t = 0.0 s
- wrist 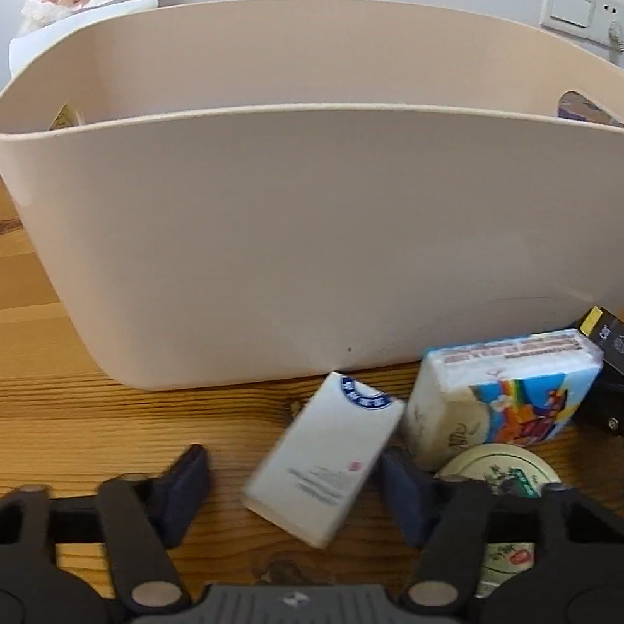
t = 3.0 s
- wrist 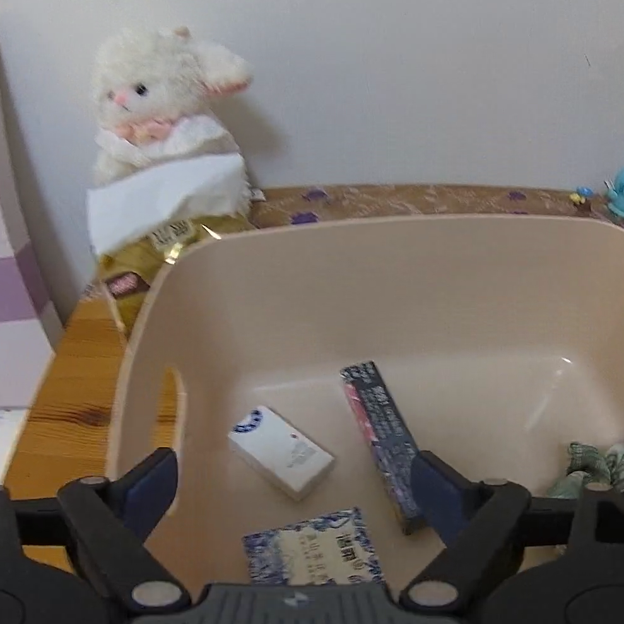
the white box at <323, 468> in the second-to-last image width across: 3.0 cm
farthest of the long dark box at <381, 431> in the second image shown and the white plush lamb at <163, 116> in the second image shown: the white plush lamb
